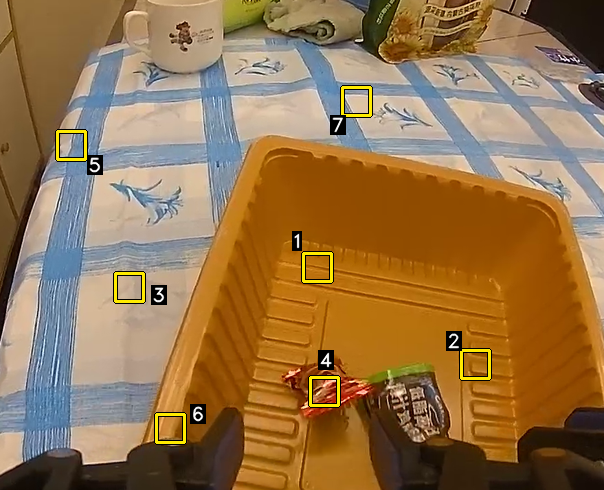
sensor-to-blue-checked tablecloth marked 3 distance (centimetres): 31.2
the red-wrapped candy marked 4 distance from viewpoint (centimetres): 25.2
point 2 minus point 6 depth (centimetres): 10.9
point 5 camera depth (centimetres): 41.7
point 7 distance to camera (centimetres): 50.9
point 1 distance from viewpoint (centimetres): 33.6
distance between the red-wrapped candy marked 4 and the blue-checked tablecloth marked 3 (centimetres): 14.4
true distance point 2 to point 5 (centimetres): 37.0
